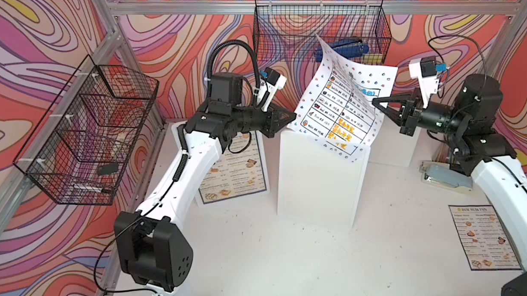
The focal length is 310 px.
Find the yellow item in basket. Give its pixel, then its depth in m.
(371, 57), 0.856 m
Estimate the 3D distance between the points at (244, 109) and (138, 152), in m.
0.628
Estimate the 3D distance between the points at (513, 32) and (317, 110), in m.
0.687
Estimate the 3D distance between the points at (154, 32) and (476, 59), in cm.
106.0
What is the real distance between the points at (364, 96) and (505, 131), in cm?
61.8
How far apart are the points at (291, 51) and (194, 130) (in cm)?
57.8
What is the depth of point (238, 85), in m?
0.643
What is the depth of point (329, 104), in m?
0.781
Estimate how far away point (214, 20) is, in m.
0.960
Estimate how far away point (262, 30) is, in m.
0.991
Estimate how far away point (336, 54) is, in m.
0.639
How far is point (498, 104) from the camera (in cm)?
53.9
